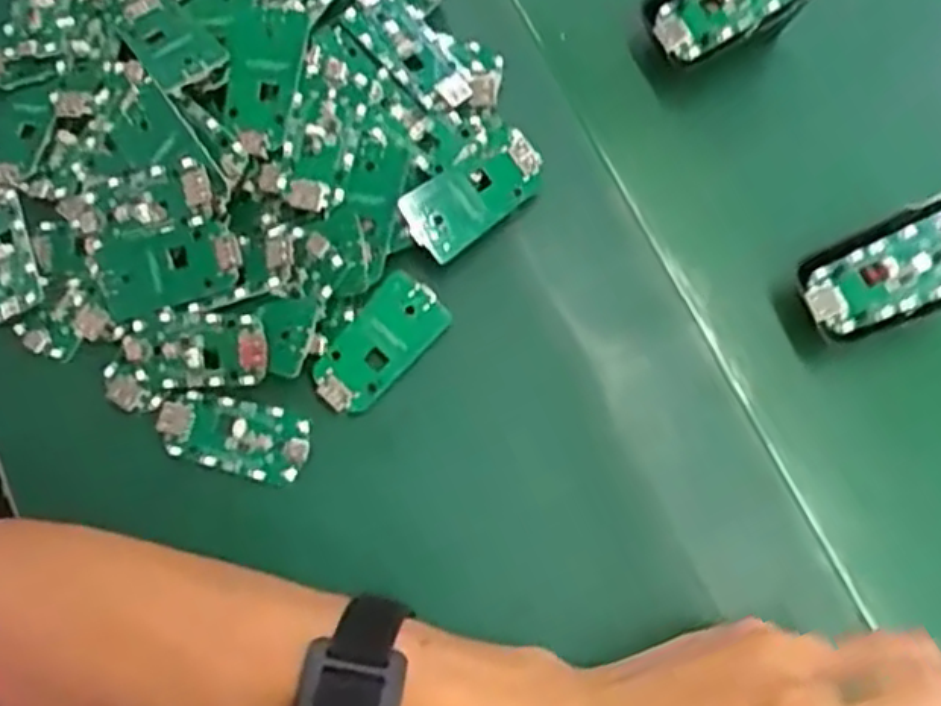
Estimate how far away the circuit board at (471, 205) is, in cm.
38.2
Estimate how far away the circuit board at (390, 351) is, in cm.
38.0
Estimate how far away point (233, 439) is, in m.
0.376
